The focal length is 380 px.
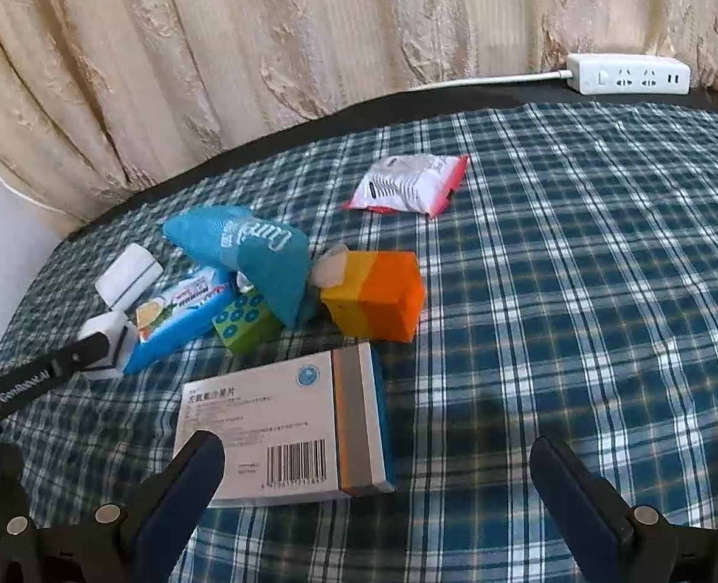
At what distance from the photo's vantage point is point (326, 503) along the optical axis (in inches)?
5.40

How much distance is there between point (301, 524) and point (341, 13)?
44.6 cm

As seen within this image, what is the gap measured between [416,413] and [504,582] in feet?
0.268

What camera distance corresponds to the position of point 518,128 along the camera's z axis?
297mm

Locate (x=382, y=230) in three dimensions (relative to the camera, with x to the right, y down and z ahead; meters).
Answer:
(0.015, -0.040, 0.246)

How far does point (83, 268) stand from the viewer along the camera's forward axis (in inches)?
16.30

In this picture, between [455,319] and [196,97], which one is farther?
[196,97]

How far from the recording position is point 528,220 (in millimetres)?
213

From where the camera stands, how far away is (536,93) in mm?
338

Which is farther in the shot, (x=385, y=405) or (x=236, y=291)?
(x=236, y=291)

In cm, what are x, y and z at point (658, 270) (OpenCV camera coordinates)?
(16.4, -1.6, 15.8)

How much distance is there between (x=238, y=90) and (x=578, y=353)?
1.491 ft

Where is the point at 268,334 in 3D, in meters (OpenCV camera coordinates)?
(-0.053, 0.024, 0.211)

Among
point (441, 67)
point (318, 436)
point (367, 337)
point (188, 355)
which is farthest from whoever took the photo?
point (441, 67)

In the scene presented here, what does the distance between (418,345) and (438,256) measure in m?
0.062

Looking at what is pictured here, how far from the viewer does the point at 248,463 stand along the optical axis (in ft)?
0.448

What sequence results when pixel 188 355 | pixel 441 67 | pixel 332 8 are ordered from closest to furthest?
pixel 188 355 → pixel 332 8 → pixel 441 67

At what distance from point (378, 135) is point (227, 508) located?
0.344m

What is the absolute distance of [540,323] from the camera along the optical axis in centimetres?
16.3

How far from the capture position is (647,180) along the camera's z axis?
0.677 feet

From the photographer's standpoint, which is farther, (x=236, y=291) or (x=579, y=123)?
(x=579, y=123)

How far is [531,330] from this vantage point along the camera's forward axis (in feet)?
0.531

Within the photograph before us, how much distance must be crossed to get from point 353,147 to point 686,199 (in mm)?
299
